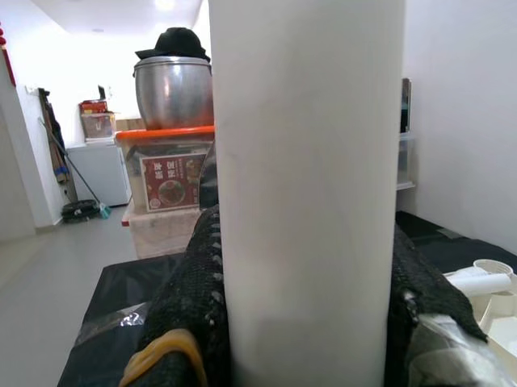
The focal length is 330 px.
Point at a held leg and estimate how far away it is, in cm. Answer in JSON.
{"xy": [307, 194], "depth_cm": 5.4}
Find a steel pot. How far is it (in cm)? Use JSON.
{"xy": [171, 92], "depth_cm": 115.6}
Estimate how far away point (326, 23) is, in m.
0.06
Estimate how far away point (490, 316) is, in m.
0.52
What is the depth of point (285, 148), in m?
0.06
